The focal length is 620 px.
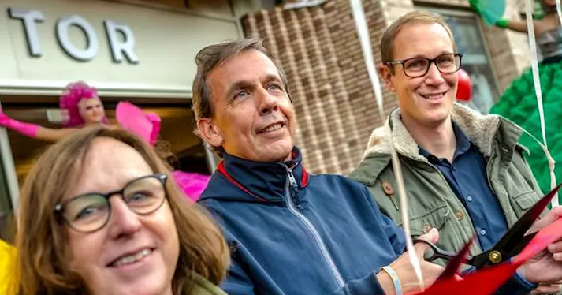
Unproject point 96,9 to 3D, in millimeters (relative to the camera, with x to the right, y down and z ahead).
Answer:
(-1440, -1084, 4988)

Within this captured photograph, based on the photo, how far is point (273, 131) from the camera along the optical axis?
1471 mm

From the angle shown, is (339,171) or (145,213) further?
(339,171)

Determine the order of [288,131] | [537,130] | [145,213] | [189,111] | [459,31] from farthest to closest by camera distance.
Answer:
[459,31] > [189,111] > [537,130] > [288,131] > [145,213]

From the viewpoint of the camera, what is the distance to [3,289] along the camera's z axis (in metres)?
2.32

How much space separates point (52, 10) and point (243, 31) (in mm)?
2095

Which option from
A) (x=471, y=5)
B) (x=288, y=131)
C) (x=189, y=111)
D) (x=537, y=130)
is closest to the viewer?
(x=288, y=131)

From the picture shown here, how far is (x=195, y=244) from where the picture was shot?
1215 mm

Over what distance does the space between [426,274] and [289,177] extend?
52 centimetres

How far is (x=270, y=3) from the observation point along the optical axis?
6.72 metres

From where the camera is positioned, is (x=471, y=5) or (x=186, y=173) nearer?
(x=186, y=173)

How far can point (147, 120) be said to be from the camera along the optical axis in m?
3.94

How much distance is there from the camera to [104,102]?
496cm

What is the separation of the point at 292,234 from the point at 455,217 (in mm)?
545

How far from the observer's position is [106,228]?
1073mm

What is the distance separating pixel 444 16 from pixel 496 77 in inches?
51.3

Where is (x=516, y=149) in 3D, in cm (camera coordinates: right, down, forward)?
(75, 1, 192)

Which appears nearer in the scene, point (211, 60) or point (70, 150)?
point (70, 150)

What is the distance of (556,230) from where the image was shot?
1008mm

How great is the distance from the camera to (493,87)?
8712 millimetres

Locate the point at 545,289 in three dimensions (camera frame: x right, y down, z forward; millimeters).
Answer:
(528, 284, 1213)

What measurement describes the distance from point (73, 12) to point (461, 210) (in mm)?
3911

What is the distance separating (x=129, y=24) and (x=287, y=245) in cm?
420
